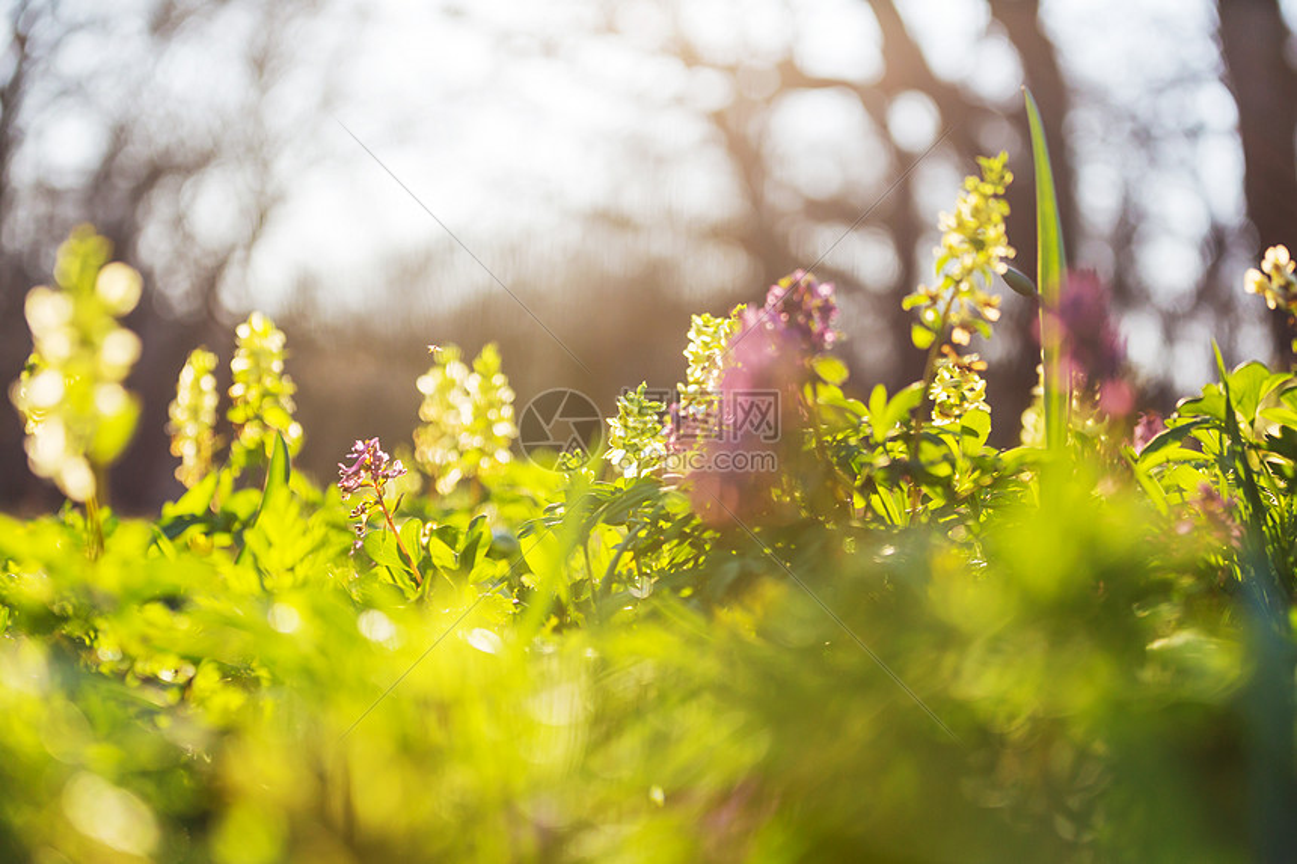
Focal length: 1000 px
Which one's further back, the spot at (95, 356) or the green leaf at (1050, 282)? The green leaf at (1050, 282)
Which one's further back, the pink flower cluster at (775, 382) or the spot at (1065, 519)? The pink flower cluster at (775, 382)
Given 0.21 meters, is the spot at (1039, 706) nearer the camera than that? Yes
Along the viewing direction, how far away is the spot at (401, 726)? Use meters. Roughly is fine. 0.15 meters
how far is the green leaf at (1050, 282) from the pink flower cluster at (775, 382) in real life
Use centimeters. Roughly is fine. 8 centimeters
